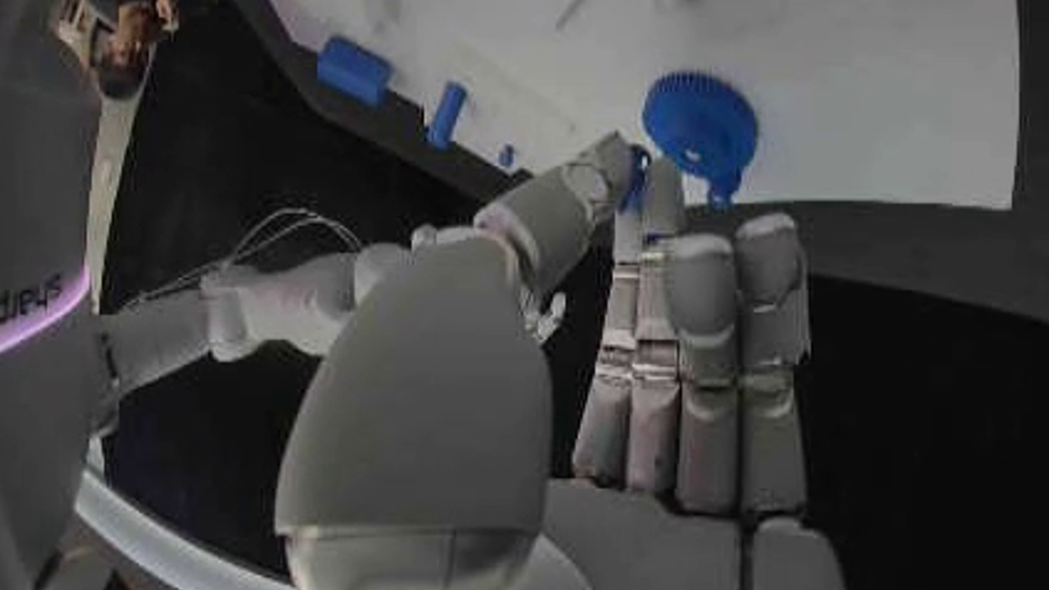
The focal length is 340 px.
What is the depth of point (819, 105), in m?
0.111
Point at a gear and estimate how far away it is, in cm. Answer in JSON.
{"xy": [698, 130], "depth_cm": 14.4}
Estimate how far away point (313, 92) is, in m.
0.414
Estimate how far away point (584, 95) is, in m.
0.190
